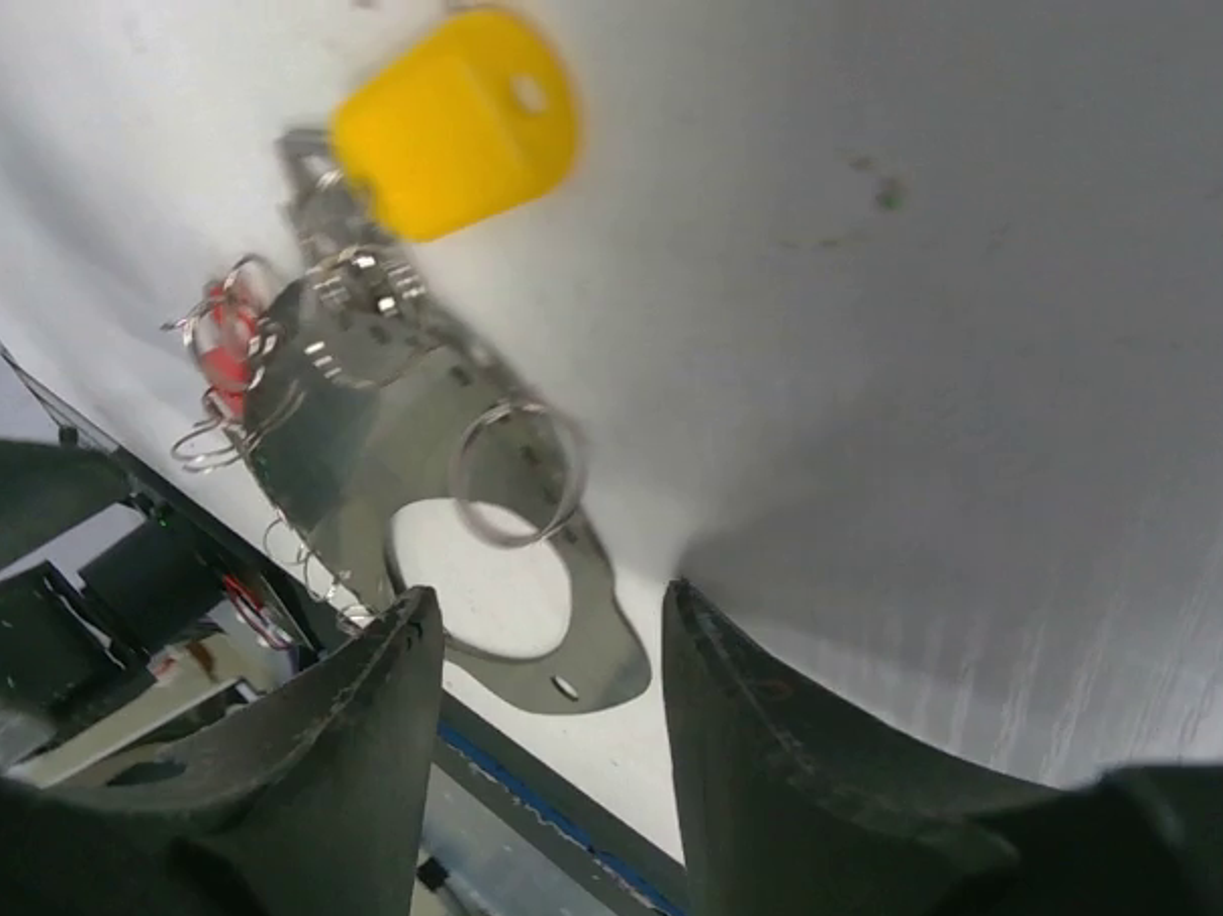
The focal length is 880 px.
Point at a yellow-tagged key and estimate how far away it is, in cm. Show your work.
Location: (453, 132)
Opposite edges: (403, 55), (518, 203)
Apparent size = √((518 - 403)² + (203 - 55)²) = 187 px
Actual size ≈ 2.2 cm
Distance from the camera = focal length × actual size / apparent size = 880 × 2.2 / 187 = 10.4 cm
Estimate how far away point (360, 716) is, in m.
0.09
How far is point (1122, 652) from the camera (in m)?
0.09
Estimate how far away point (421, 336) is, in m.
0.15
